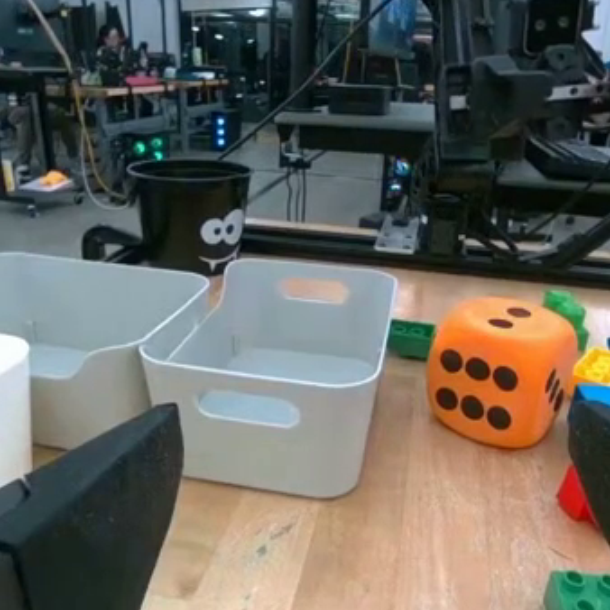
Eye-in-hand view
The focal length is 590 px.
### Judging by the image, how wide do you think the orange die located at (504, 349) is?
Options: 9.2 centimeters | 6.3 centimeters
9.2 centimeters

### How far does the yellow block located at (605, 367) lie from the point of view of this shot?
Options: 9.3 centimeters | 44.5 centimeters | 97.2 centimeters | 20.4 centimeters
44.5 centimeters

